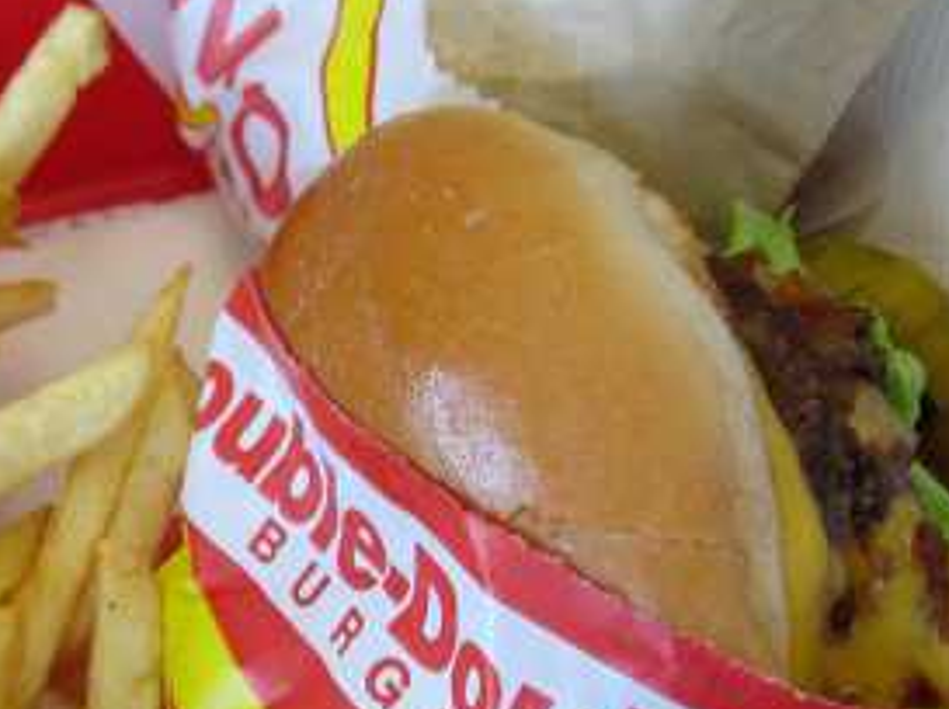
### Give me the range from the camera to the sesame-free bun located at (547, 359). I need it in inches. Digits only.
14.9

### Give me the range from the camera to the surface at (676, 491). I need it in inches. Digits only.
14.6

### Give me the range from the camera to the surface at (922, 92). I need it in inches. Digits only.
17.7

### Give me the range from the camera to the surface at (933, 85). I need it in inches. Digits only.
17.7

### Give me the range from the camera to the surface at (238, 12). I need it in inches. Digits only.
18.9

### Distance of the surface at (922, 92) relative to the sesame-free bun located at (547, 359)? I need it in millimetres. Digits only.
108

